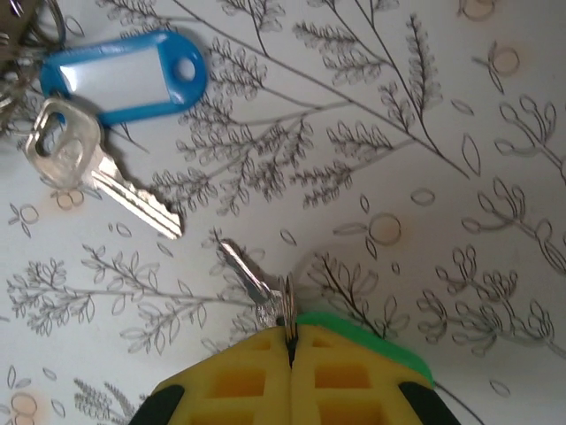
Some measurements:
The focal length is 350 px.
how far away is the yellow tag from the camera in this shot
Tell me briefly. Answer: I'd need a view that shows the yellow tag, and this one doesn't.
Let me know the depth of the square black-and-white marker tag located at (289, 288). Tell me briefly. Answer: This image doesn't seem to have a square black-and-white marker tag in it.
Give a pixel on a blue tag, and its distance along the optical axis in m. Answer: (124, 78), 0.099 metres
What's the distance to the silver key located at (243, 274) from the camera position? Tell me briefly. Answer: About 0.103 metres.
